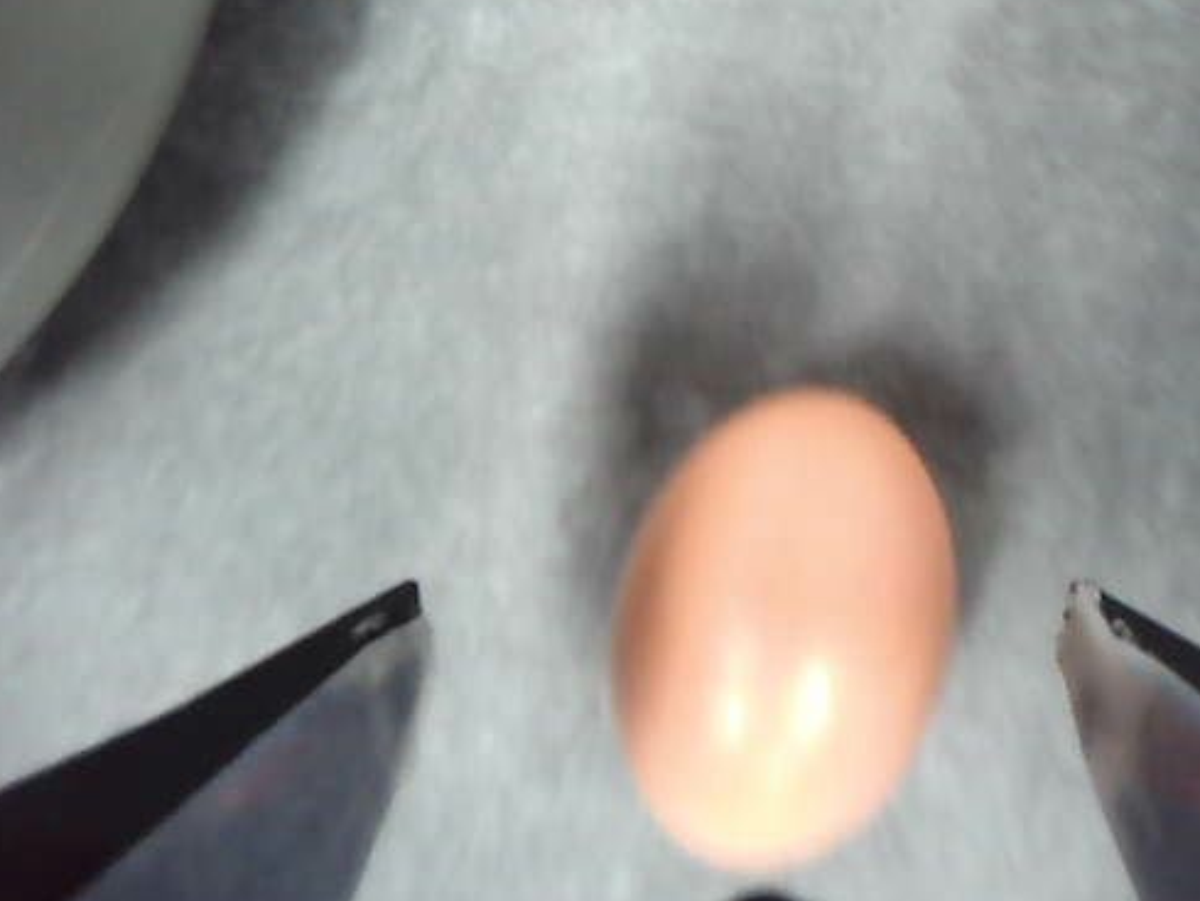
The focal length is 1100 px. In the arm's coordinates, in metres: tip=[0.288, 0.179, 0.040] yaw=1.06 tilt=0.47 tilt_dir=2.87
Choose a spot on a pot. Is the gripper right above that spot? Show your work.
Pot: at (55, 57)
Going straight down, the gripper lands at: (747, 610)
Error right in the picture ≈ -0.080 m
Error up in the picture ≈ 0.064 m
Picture right, in the arm's axes = (cos(yaw), sin(yaw)) = (cos(1.06), sin(1.06)) = (0.489, 0.872)
Picture up, in the arm's axes = (-sin(yaw), cos(yaw)) = (-0.872, 0.489)
Move = error right * picture right + error up * picture up = -0.080 * (0.489, 0.872) + 0.064 * (-0.872, 0.489) = (-0.095, -0.038) m
New position = tip + move = (0.288, 0.179) + (-0.095, -0.038) = (0.193, 0.141) m
Length of the move = sqrt((-0.095)^2 + (-0.038)^2) = 0.102 m
Lined up (within 0.02 m)? 0.102 >= 0.02, so no
